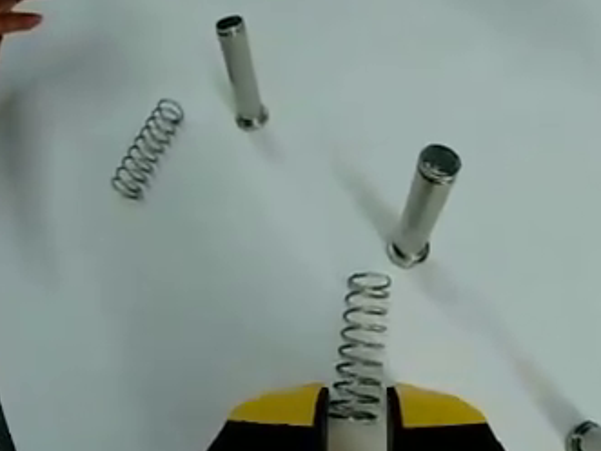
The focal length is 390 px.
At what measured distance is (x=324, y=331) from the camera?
134mm

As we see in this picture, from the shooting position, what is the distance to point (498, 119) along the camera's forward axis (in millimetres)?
175

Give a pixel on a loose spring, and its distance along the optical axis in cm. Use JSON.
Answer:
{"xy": [149, 148], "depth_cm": 18.5}

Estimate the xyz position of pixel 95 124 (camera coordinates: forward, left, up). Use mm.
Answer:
(201, 123, 59)

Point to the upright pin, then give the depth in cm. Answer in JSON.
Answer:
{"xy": [423, 202], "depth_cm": 10.8}

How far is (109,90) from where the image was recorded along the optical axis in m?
0.215

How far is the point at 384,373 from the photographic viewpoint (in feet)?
0.410

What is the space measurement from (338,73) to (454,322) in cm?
14.2

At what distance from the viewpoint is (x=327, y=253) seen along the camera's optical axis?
149mm

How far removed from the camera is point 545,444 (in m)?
0.103

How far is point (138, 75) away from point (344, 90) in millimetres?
131

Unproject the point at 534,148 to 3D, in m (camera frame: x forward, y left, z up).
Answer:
(0.165, -0.116, 0.039)

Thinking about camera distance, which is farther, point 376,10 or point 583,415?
point 376,10

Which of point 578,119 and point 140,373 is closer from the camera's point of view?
point 140,373

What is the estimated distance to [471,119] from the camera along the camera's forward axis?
0.578 feet

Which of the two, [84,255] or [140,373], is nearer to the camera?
[140,373]

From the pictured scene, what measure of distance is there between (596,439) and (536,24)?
27.3cm

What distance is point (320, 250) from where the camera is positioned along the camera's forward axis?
5.90 inches
